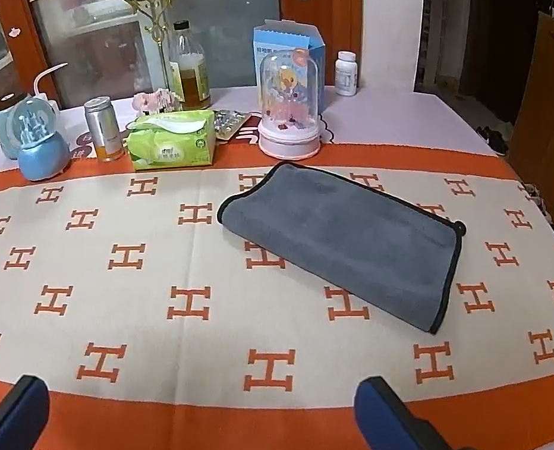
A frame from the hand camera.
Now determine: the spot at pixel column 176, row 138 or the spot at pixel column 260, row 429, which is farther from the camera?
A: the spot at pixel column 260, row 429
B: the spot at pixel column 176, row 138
B
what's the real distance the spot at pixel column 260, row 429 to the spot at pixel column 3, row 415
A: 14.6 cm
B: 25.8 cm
B
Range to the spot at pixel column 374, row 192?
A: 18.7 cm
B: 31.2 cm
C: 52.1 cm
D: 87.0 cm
C
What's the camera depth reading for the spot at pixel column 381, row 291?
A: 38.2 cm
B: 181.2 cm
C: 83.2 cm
A
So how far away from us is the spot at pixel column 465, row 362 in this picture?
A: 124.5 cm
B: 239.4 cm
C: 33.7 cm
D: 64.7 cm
C
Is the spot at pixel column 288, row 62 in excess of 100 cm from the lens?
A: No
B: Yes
A
